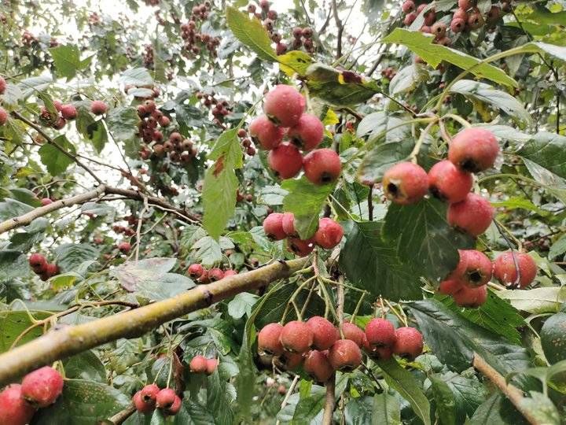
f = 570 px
When the green leaf at pixel (x=447, y=55) and the red hawthorn berry at pixel (x=405, y=183) are compared by distance to the camera, the closer is the red hawthorn berry.
The ripe red fruit at pixel (x=473, y=149) lies at roughly 20.5 centimetres from the camera.
Checking the surface at (x=174, y=308) against the cluster of red berries at pixel (x=335, y=344), the farther from the camera turns out to be the cluster of red berries at pixel (x=335, y=344).
